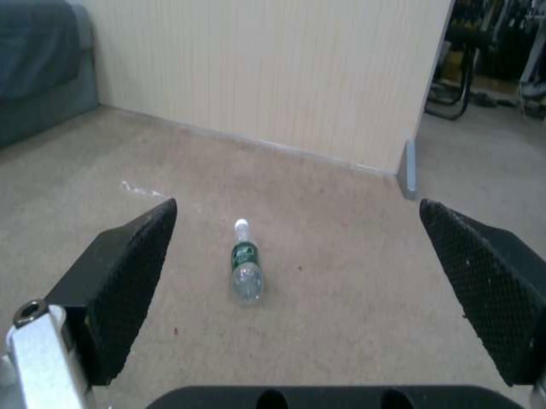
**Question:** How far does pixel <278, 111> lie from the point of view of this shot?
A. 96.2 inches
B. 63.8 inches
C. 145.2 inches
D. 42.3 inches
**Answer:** D

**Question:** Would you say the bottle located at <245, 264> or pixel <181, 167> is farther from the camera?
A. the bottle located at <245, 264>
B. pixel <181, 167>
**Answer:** B

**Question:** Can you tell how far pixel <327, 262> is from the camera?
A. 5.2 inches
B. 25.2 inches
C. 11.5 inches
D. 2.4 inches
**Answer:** B

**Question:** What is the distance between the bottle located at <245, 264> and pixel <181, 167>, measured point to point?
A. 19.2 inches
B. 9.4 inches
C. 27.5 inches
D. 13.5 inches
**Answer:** A

